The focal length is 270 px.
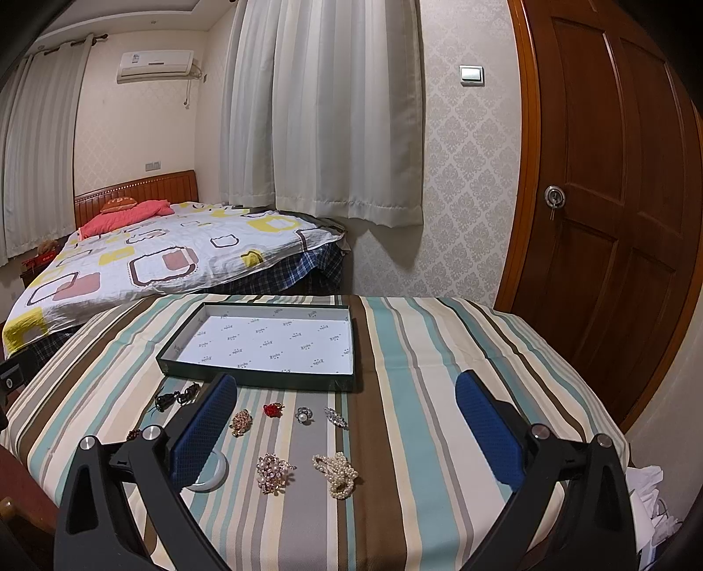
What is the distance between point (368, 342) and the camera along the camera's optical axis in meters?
0.49

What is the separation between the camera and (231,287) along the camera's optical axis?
90.7 centimetres

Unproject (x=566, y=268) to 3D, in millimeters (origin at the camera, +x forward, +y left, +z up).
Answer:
(629, -708, 103)

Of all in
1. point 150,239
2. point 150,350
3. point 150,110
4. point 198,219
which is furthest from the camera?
point 150,110

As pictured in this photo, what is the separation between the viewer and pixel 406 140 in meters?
0.81

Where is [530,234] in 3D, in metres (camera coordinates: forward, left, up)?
(0.690, -0.598, 0.212)

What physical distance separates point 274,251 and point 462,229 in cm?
70.3

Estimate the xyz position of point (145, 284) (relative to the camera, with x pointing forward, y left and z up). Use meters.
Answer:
(0.680, 0.626, 0.051)

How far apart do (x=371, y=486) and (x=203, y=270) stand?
0.84 m

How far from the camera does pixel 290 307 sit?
0.55m

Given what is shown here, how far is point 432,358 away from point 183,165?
120.44 inches

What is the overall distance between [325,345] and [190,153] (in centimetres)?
295.9

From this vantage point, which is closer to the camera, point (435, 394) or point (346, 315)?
point (435, 394)

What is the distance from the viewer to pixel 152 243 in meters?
0.95

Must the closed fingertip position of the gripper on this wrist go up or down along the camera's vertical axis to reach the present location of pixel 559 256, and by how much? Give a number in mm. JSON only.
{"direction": "up", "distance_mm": 175}

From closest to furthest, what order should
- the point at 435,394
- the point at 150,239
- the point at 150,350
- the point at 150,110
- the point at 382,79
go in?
the point at 435,394 < the point at 150,350 < the point at 382,79 < the point at 150,239 < the point at 150,110

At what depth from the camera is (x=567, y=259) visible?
618mm

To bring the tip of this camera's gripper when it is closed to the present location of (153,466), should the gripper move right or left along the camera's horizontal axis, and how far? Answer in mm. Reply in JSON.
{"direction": "left", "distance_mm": 52}

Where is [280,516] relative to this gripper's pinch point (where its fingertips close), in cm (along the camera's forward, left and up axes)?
(7.5, 6.5, -18.5)

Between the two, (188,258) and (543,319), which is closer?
(543,319)

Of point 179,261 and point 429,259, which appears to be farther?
point 429,259

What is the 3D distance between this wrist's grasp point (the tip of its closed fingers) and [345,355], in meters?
0.34

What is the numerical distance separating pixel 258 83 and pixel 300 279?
3.936 feet

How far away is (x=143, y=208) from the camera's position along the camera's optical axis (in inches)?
68.33

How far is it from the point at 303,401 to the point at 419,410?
0.544 feet

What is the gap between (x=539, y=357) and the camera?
17.24 inches

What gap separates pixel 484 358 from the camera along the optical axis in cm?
45.0
